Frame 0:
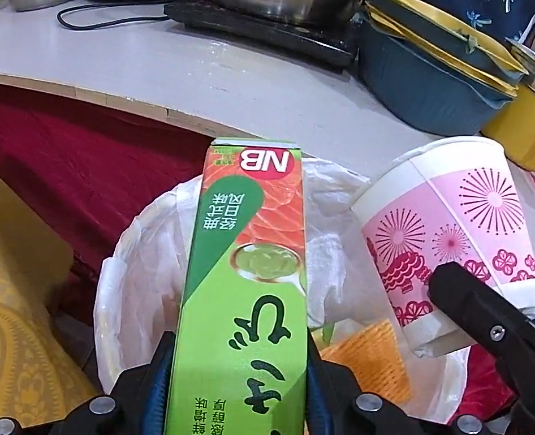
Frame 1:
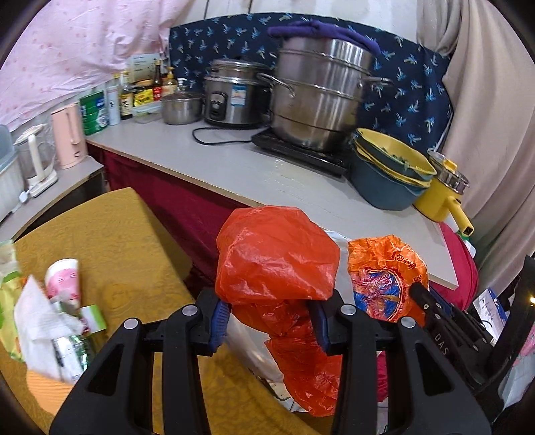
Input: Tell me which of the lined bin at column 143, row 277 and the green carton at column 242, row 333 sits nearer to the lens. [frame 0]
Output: the green carton
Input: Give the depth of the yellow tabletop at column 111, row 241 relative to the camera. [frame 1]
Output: around 0.293 m
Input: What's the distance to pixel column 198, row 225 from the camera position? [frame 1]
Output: around 0.688 m
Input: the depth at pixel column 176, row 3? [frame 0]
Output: around 0.432 m
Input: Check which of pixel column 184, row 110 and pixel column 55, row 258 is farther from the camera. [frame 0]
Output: pixel column 55, row 258
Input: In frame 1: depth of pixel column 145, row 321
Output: around 0.212 m
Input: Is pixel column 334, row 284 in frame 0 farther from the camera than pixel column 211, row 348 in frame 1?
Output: yes
